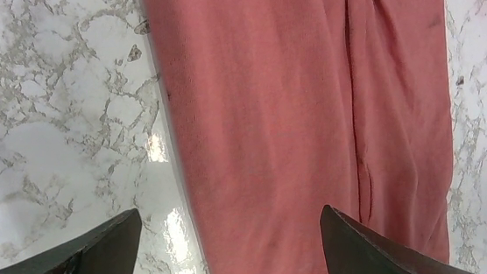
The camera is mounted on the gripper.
Query: How much reach is still needed along the approach axis to get level with the cloth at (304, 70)? Measure in millimeters.
Result: 110
Query: What lateral offset separates the cloth from the gripper's fingertips? Measure in millimeters.
Result: right: 48
